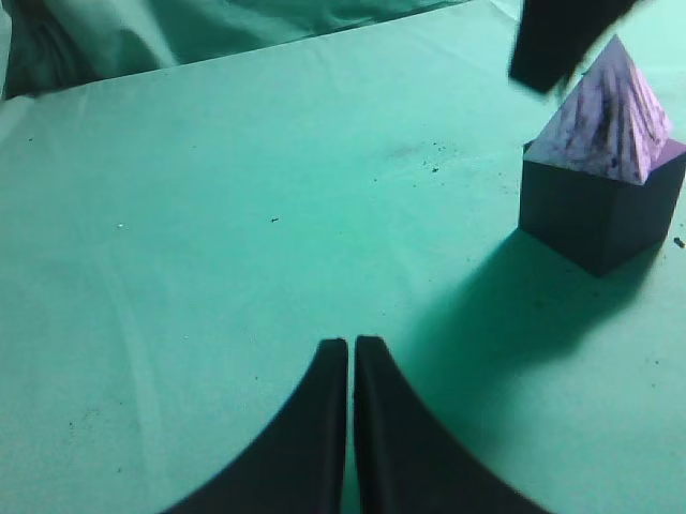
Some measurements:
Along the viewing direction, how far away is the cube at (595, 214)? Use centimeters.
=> 23.1
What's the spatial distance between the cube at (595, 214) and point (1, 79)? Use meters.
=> 0.599
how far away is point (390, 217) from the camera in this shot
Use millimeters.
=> 309
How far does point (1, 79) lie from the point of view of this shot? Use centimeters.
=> 56.4
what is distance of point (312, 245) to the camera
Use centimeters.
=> 30.1
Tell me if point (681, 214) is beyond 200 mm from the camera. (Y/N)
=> Y
